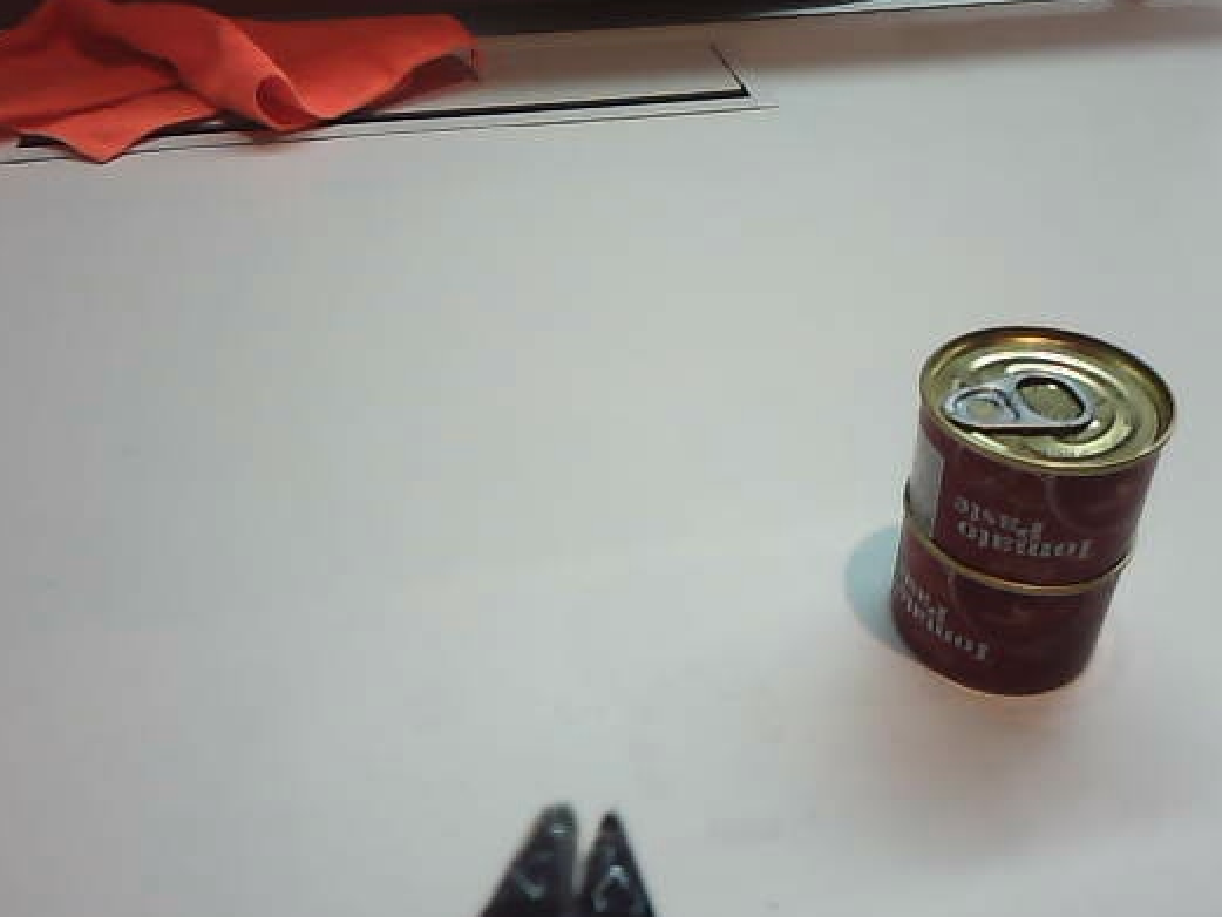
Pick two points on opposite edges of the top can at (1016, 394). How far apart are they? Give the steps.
True size ≈ 5.4 cm
Edges: (920, 378), (1174, 421)
Size in the image = √((1174 − 920)² + (421 − 378)²) = 258 px
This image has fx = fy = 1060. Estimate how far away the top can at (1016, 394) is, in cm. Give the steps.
Distance from the camera = focal length × true size ÷ size in the image = 1060 × 5.4 ÷ 258 = 22.2 cm
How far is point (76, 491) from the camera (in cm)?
32.2
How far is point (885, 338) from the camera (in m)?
0.394
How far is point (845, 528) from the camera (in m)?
0.311
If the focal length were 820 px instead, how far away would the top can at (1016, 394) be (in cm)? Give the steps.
Distance from the camera = focal length × true size ÷ size in the image = 820 × 5.4 ÷ 258 = 17.2 cm
